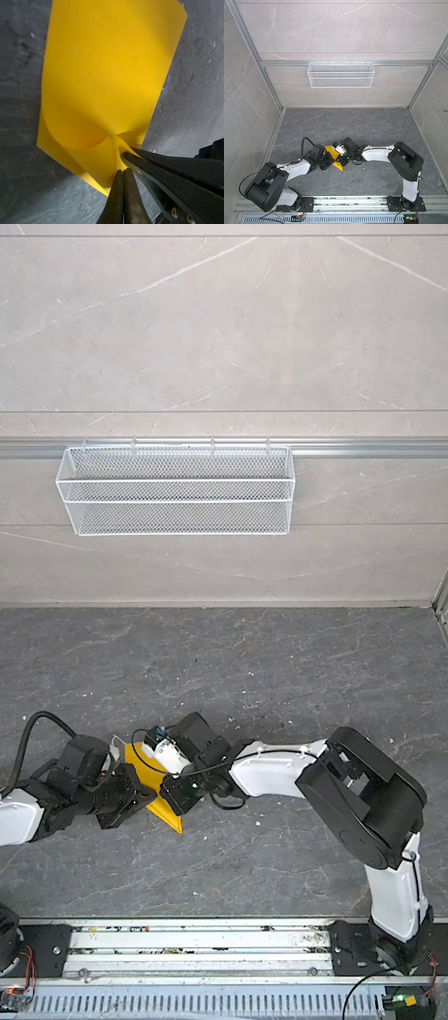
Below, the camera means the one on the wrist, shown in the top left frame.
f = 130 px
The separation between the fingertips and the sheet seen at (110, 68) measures 8 cm.
